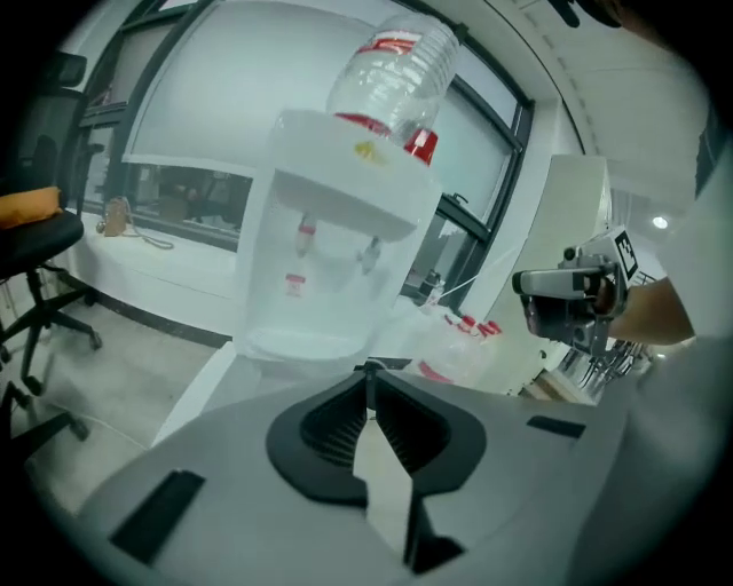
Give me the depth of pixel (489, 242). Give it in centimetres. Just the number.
113.1
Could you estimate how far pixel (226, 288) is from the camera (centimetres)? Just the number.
56.9
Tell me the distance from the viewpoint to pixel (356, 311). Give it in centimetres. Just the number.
36.6
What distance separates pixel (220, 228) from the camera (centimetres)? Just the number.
72.9
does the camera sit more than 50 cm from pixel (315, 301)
No
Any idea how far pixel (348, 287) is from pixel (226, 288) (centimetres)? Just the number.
57.0
